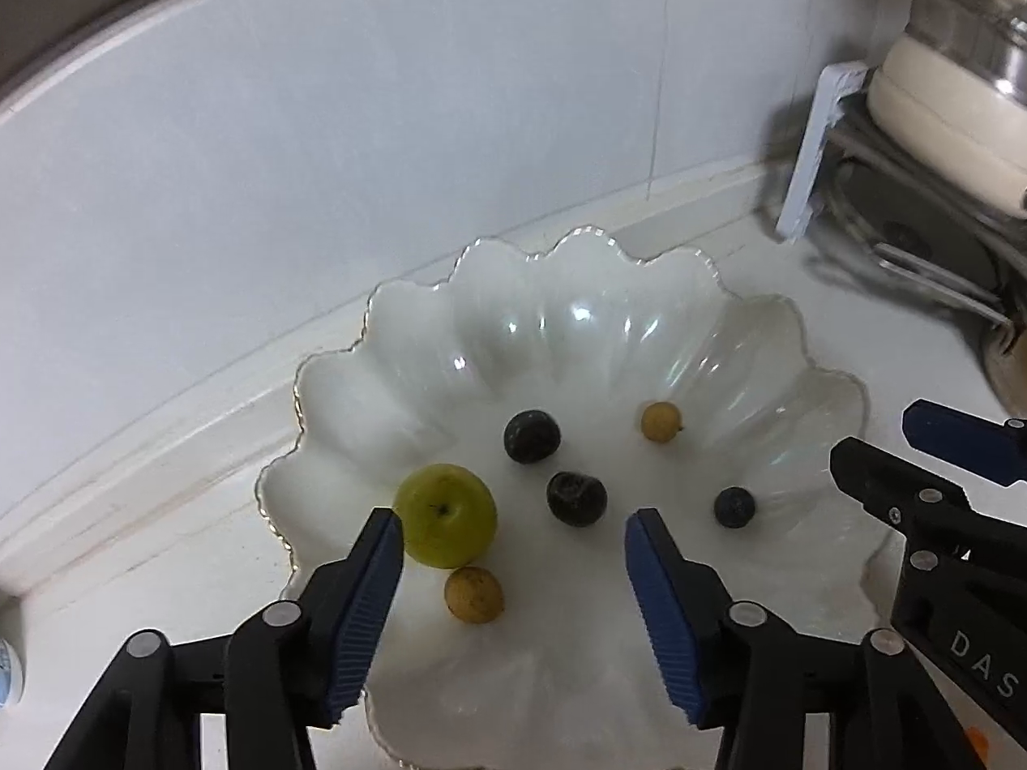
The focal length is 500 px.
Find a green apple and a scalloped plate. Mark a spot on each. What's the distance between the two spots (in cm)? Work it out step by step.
Green apple: at (445, 515), depth ≈ 20.7 cm
Scalloped plate: at (601, 344), depth ≈ 29.2 cm
Gap in the image plane ≈ 11.4 cm
Depth gap = 29.2 − 20.7 = 8.5 cm
Total distance = √(gap in the image plane² + depth gap²) = √(11.4² + 8.5²) = 14.2 cm
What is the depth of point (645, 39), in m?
0.241
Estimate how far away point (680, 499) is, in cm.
24.8
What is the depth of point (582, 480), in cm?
23.2
